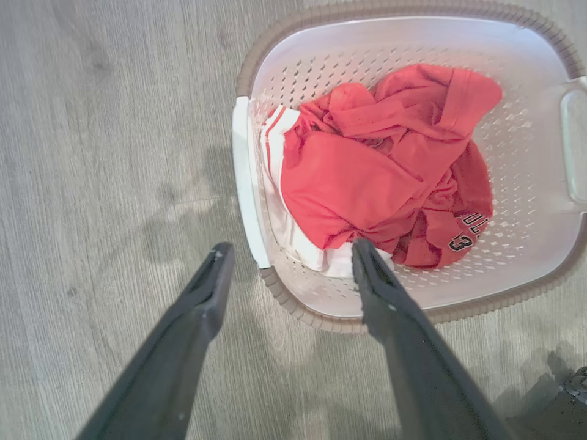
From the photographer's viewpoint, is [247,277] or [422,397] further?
[247,277]

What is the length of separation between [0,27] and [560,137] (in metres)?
0.612

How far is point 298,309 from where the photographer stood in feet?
0.745

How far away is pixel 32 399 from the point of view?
0.341 m

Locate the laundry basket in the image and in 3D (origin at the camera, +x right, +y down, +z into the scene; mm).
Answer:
(523, 153), at (236, -68, 294)

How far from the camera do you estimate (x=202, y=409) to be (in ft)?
1.220

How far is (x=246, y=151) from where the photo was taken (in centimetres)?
21.1

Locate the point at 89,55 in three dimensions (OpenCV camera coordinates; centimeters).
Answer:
(-23.9, -19.3, 34.2)

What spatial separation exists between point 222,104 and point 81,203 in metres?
0.197

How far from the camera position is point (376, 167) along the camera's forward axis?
0.300 metres

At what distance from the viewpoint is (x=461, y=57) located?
27.8cm

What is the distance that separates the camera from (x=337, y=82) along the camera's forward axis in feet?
0.999

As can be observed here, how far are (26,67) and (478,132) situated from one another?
1.737 feet

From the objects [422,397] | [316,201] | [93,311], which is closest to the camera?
[422,397]

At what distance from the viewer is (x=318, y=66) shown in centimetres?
26.5

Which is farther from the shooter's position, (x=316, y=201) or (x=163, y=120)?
(x=163, y=120)

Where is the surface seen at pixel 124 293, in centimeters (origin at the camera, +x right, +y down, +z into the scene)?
(-19.4, 8.5, 34.8)

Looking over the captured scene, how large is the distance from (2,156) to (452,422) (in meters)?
0.472
